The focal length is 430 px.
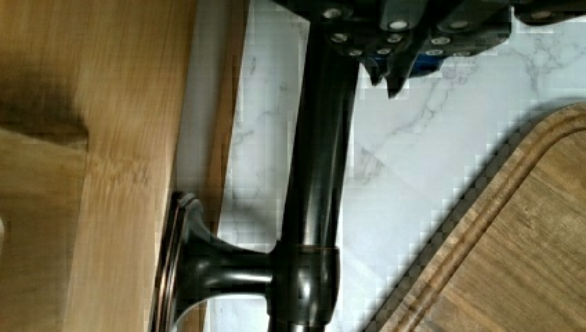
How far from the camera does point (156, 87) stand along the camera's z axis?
0.113 meters

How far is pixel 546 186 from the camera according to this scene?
23.4 cm

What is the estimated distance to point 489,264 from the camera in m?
0.230

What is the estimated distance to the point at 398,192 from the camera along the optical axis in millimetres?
244

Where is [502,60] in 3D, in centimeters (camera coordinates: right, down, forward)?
(11.9, -6.0, 25.2)

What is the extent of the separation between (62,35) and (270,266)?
92 mm

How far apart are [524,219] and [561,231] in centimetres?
2.2

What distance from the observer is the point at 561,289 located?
231 millimetres

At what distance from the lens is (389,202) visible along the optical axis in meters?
0.243

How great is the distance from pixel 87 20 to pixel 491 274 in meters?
0.221

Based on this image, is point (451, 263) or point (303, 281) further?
point (451, 263)

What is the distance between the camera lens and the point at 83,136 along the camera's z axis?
0.109 meters

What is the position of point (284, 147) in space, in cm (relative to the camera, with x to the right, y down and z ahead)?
(-0.9, -0.8, 24.0)

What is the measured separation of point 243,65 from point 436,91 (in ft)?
0.367

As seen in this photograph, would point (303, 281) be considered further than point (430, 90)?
No

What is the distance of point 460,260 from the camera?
23.0 cm

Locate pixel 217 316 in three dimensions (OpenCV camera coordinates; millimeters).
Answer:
(-44, 84, 232)

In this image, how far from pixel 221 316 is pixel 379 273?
0.090 m

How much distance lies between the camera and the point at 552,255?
0.763 ft

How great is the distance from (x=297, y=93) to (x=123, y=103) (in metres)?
0.140

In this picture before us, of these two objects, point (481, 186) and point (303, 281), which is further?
point (481, 186)
